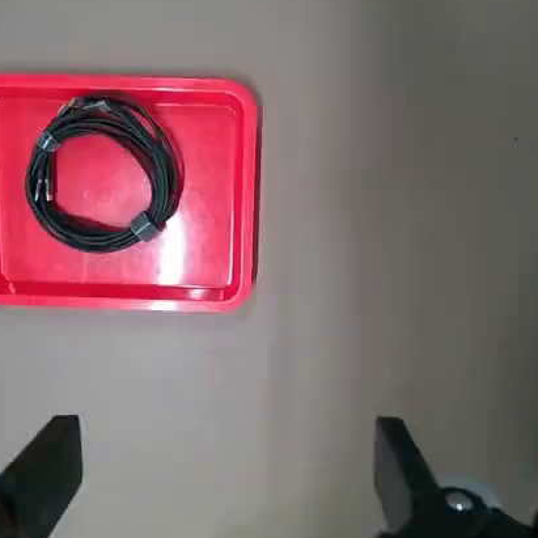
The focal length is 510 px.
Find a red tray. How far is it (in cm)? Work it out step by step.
Location: (197, 269)
Opposite edges: (105, 306), (110, 76)
Apparent span = √((110 - 105)² + (306 - 76)²) = 230 px
Real span ≈ 26.3 cm
Distance from the camera = focal length · real span / apparent span = 510 · 26.3 / 230 = 58.3 cm
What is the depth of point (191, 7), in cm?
56.8
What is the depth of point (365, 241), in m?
0.611
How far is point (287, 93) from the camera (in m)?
0.583
